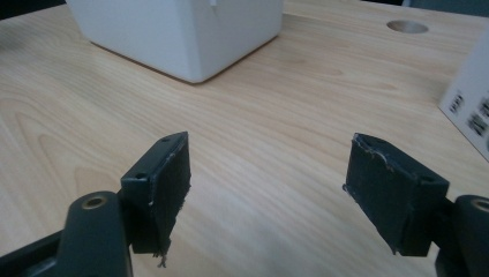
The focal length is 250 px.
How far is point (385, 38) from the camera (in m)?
0.31
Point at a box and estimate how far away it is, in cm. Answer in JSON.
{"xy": [178, 31], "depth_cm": 20.4}
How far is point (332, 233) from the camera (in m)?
0.13
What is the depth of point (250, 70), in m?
0.26
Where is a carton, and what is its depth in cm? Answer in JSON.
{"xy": [469, 109], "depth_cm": 17.4}
